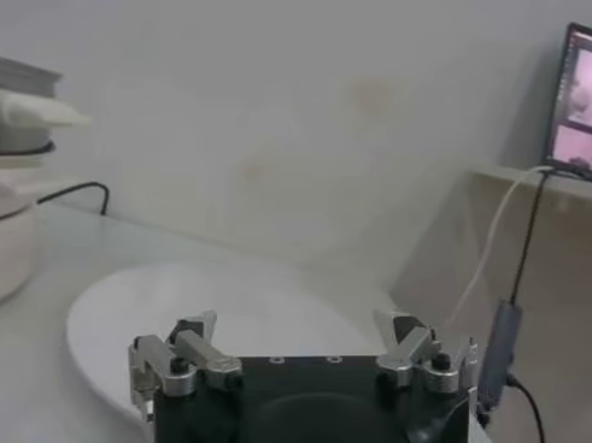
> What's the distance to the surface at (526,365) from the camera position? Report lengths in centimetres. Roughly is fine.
80 centimetres.
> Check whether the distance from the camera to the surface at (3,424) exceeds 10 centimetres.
Yes.
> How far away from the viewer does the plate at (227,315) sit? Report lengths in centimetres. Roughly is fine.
46 centimetres.
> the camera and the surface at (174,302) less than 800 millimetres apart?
Yes.
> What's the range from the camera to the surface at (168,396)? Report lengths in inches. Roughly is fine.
5 inches.
